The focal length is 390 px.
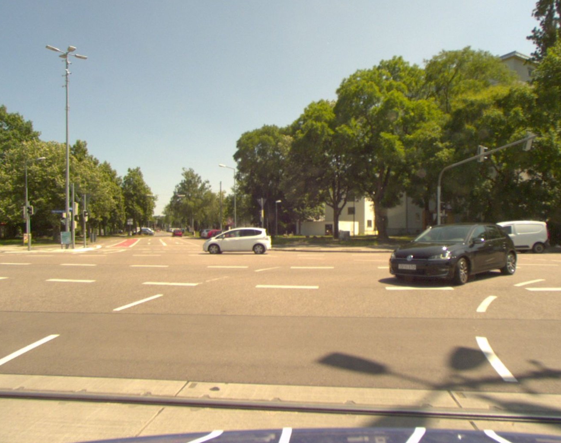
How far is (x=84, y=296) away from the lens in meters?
9.03

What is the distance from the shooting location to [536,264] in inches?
589

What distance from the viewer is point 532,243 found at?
20.8 metres

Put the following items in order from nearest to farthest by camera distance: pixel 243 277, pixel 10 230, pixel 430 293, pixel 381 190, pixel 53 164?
pixel 430 293 → pixel 243 277 → pixel 381 190 → pixel 53 164 → pixel 10 230

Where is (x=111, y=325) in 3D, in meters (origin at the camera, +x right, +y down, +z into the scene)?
(-2.80, 1.73, 6.56)

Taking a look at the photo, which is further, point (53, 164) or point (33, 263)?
point (53, 164)

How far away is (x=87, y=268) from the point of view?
1495 cm

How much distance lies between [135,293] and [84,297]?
3.53 ft

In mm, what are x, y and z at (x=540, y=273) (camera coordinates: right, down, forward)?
(8107, 1624, 12036)

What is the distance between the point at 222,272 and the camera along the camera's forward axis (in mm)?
13284

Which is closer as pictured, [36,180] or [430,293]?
[430,293]

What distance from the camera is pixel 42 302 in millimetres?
8450

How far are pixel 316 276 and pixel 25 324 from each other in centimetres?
765

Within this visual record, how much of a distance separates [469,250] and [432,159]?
64.1 ft

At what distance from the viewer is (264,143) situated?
69461 mm

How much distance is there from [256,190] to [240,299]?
72262 millimetres

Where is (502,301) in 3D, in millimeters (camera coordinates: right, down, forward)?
(4506, 1626, 7844)

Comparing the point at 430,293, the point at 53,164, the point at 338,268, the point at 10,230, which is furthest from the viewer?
the point at 10,230

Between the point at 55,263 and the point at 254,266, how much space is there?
863 centimetres

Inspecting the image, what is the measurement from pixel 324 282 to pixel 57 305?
638 cm

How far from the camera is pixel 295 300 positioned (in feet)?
27.6

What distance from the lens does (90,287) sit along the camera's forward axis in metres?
10.5
